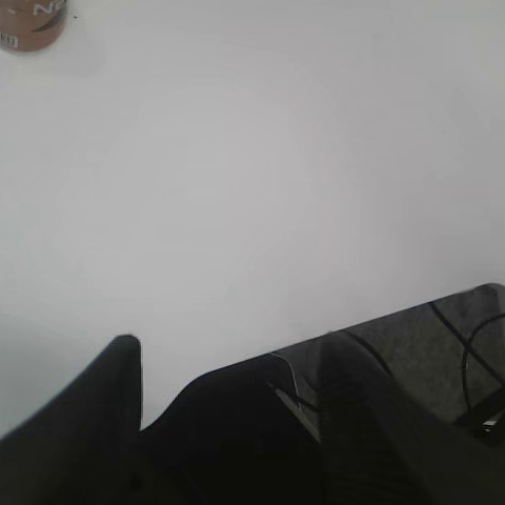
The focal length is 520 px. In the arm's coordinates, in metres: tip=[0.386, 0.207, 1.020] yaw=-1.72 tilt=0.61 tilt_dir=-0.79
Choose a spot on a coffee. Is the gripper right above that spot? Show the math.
Coffee: pixel (21, 25)
Where the gripper would land: (84, 321)
Error right in the picture ~ -0.047 m
Error up in the picture ~ 0.174 m
Picture right, in the arm's axes = (cos(yaw), sin(yaw)) = (cos(-1.72), sin(-1.72)) = (-0.149, -0.989)
Picture up, in the arm's axes = (-sin(yaw), cos(yaw)) = (0.989, -0.149)
Move = error right * picture right + error up * picture up = -0.047 * (-0.149, -0.989) + 0.174 * (0.989, -0.149) = (0.179, 0.021) m
Goal = tip + move = (0.386, 0.207) + (0.179, 0.021) = (0.565, 0.228) m
Distance to move = sqrt(0.179**2 + 0.021**2) = 0.180 m
Lined up (within 0.02 m)? 0.180 >= 0.02, so no
